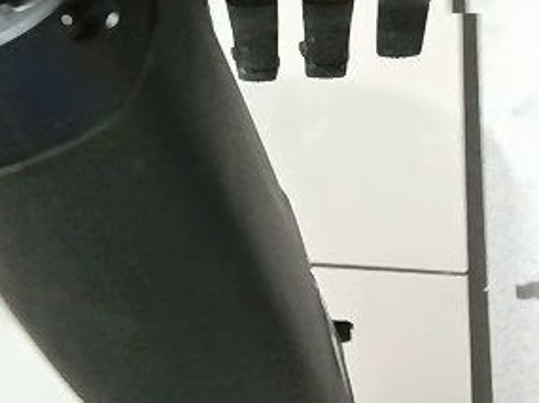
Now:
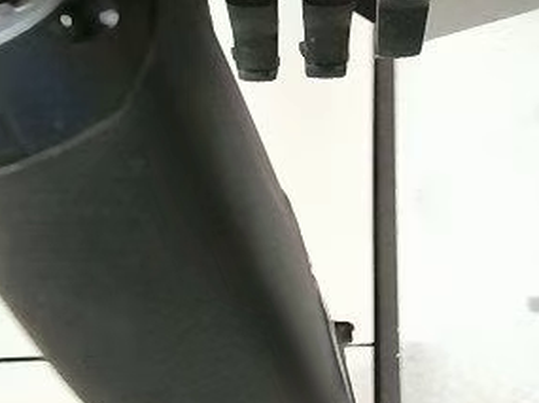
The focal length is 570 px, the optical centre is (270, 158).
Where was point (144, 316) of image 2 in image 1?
on the gripper
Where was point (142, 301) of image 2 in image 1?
on the gripper
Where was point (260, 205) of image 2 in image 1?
on the gripper
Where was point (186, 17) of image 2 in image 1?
on the gripper
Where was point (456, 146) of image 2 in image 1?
out of view
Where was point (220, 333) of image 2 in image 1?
on the gripper
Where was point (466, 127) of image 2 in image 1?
out of view
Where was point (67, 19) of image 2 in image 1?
on the gripper
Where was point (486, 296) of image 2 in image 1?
out of view
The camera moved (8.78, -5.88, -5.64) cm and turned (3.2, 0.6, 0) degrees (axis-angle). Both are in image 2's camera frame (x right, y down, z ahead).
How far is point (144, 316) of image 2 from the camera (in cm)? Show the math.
Same point in image 1: it moves with the camera, so can't triangulate
Depth ≈ 6.5 cm
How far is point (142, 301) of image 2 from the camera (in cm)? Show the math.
Same point in image 1: it moves with the camera, so can't triangulate
Depth ≈ 6.3 cm
